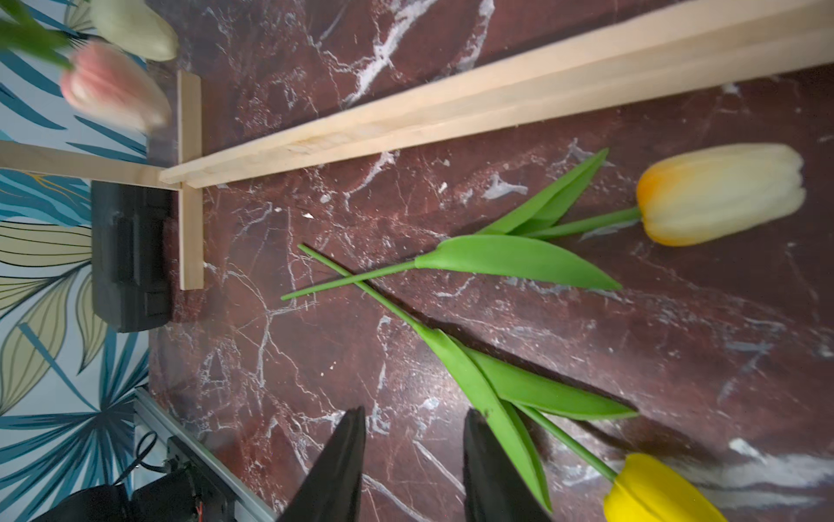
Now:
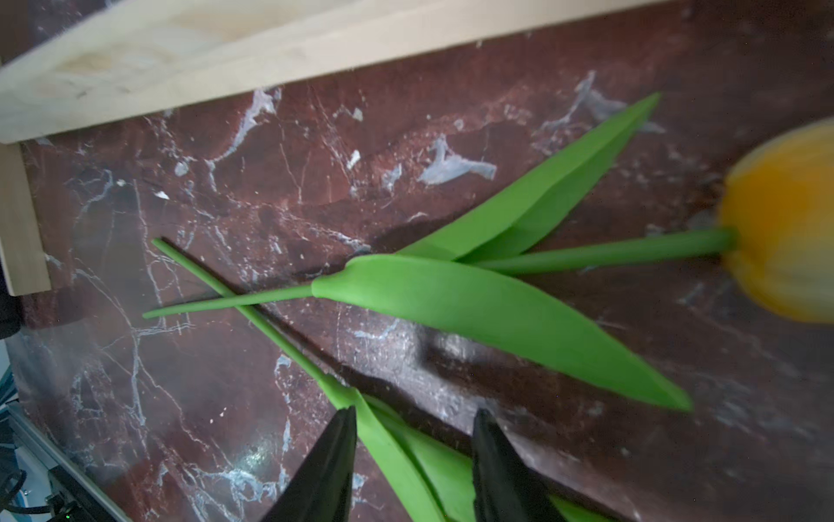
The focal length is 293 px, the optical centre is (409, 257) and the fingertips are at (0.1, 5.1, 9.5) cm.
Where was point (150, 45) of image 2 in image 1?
[350, 133]
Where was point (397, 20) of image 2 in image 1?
[475, 117]
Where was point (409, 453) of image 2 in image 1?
[475, 363]
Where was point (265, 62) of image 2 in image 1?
[399, 137]
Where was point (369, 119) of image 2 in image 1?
[453, 165]
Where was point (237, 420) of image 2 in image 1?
[343, 370]
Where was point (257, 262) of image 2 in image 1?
[372, 254]
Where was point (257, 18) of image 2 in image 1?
[409, 121]
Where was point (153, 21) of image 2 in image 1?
[359, 123]
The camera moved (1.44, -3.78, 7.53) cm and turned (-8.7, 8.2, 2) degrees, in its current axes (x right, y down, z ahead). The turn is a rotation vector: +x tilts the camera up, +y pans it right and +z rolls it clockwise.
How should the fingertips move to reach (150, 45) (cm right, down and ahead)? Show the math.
Same point in image 1: (350, 133)
Lens distortion: small
With the camera's turn undone = (350, 133) rotated by (8.7, -8.2, -2) degrees = (292, 73)
Disparity in x = 292 - 150 = 142 px
Pixels from centre = 292 - 409 = -117 px
Depth = (focal length * move right - pixels from centre * move ahead) / disparity = (293 * 1.44 - (-117) * 7.53) / 142 = (421.92 - (-881.01)) / 142 = 1302.93 / 142 = 9.2 cm
Right of the camera: about -8.1 cm
Down from the camera: about -6.2 cm
Offset = (right, down, depth) - fingertips = (-8.1, -6.2, 9.2) - (0.1, 5.1, 9.5) = (-8.2, -11.3, -0.3) cm
Between the fingers? no
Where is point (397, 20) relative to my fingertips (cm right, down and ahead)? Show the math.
Same point in image 1: (475, 117)
Lens distortion: small, but non-square pixels can throw off triangulation
Depth by eye: about 7.6 cm
Right of the camera: about -0.3 cm
Down from the camera: about -5.7 cm
Offset = (right, down, depth) - fingertips = (-0.3, -5.7, 7.6) - (0.1, 5.1, 9.5) = (-0.4, -10.8, -1.9) cm
Between the fingers? no
